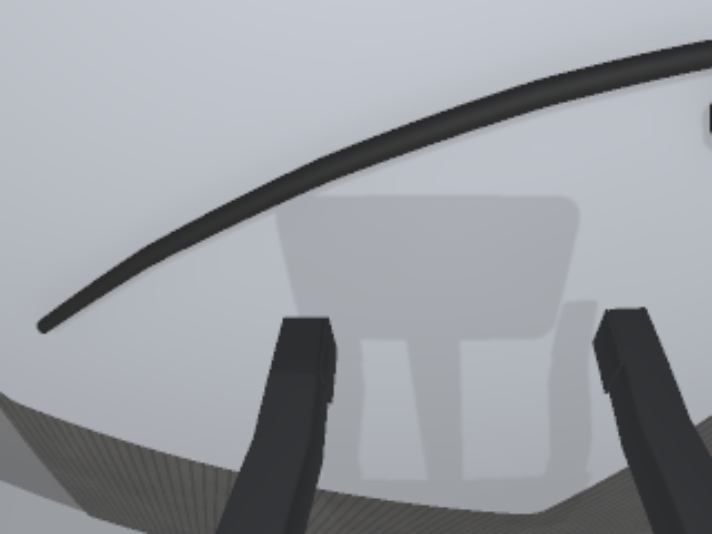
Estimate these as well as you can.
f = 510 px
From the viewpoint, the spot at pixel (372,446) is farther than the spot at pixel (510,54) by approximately 14.5 cm.
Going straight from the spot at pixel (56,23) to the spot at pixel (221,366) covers 13.8 cm.
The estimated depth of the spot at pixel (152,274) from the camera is 15.9 cm.
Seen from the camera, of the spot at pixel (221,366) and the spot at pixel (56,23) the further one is the spot at pixel (221,366).
